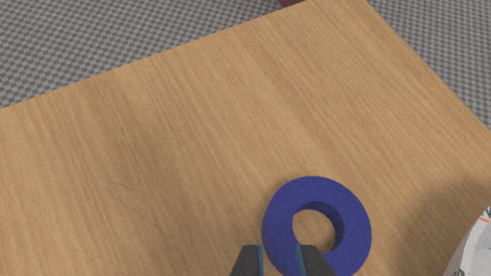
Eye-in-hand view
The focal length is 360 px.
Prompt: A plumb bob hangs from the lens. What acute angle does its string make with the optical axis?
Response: about 28°

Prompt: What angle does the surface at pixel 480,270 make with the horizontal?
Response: about 0°

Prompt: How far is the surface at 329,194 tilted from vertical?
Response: about 90°

